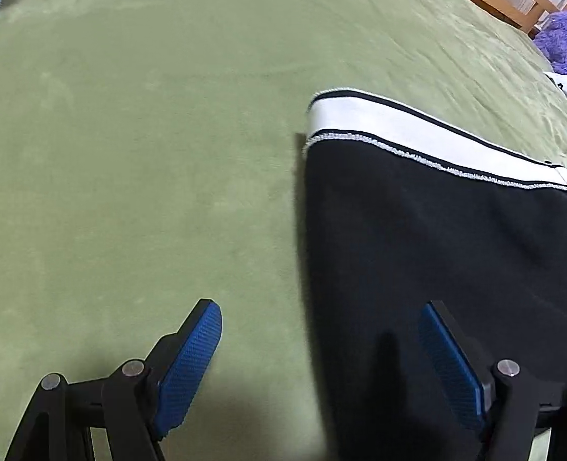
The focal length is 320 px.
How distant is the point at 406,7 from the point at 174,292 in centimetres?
67.5

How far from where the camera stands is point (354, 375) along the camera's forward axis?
12.6 cm

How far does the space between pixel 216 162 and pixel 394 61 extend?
0.941ft

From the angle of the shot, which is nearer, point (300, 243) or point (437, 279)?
point (437, 279)

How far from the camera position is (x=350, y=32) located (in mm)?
354

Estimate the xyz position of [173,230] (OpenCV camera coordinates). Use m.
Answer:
(-0.063, 0.000, 0.172)

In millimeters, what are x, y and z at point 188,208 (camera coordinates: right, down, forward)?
(-56, -13, 181)

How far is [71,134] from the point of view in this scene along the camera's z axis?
0.187 m

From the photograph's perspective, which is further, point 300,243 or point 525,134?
point 525,134

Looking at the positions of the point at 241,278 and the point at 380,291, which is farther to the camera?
the point at 241,278

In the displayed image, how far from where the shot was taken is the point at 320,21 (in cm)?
35.2

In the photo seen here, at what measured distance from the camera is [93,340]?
0.435 feet

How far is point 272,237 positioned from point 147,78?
0.178m

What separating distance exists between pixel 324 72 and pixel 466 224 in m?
0.207

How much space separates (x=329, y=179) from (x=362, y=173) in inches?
0.72

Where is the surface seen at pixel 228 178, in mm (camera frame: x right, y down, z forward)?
(-36, -33, 197)

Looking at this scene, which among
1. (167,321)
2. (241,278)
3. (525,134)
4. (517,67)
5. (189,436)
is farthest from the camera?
(517,67)

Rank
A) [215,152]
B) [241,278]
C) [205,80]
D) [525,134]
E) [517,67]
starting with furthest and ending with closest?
[517,67] → [525,134] → [205,80] → [215,152] → [241,278]

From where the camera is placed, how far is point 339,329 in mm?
136

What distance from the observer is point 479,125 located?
323 millimetres

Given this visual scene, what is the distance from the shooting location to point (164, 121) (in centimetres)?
20.9

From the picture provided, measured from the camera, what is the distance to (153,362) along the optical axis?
0.079 meters

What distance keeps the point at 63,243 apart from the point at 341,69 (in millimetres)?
296
